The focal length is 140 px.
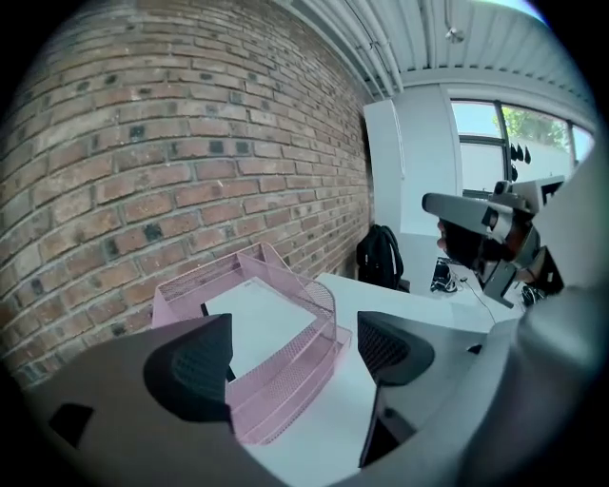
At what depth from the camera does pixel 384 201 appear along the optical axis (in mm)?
1141

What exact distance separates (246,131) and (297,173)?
246 mm

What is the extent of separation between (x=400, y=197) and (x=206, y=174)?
4.310 feet

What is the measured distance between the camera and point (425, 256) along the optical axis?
1.03 m

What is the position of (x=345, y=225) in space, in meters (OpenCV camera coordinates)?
(0.287, -0.115, 0.926)

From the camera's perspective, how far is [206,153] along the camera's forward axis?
0.29m

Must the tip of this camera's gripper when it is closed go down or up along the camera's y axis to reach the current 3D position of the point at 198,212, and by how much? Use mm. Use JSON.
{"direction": "up", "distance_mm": 129}

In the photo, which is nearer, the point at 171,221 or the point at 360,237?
the point at 171,221

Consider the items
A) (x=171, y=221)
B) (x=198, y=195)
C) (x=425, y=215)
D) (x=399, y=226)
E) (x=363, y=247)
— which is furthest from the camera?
(x=425, y=215)

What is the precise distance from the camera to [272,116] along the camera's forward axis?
1.342 ft

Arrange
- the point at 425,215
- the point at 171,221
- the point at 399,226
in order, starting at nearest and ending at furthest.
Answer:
the point at 171,221 → the point at 399,226 → the point at 425,215

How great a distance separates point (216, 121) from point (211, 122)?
0.048 feet

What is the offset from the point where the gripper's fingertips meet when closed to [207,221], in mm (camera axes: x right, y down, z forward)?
(-250, -110, 218)

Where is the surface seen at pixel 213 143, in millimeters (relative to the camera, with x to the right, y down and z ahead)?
(-233, -264, 297)

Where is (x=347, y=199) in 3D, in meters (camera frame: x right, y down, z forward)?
(0.301, -0.294, 0.912)

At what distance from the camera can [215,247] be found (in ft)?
1.15

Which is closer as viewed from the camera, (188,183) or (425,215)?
(188,183)

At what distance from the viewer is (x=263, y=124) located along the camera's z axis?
39.2 centimetres

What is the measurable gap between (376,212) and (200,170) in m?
1.34

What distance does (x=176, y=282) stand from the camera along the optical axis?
27.8cm

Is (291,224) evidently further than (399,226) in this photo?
No

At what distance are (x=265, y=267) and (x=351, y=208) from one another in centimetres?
83.2

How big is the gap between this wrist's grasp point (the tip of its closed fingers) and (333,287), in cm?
57.6

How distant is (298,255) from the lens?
1.993ft

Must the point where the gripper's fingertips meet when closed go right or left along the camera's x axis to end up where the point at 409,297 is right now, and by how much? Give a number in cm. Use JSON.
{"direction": "right", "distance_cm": 46.2}

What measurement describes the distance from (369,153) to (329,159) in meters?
0.86

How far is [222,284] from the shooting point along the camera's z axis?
0.37m
